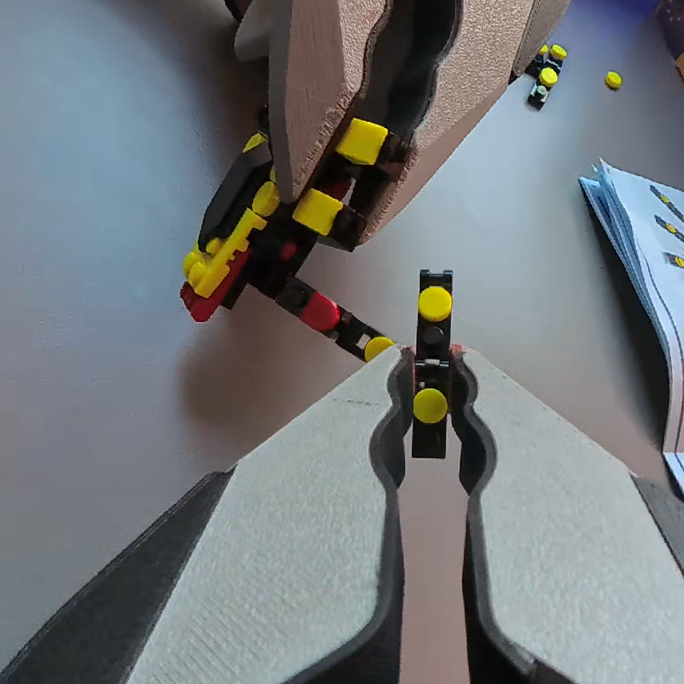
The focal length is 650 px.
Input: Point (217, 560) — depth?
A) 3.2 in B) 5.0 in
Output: A)
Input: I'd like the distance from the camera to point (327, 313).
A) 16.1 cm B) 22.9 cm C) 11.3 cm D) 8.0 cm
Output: A)
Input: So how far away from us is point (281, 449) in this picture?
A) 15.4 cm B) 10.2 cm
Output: B)
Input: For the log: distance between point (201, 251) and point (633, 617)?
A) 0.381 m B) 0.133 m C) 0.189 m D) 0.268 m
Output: B)
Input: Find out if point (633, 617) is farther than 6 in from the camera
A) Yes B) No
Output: B)
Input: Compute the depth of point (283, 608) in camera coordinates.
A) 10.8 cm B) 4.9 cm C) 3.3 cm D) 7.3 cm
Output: D)
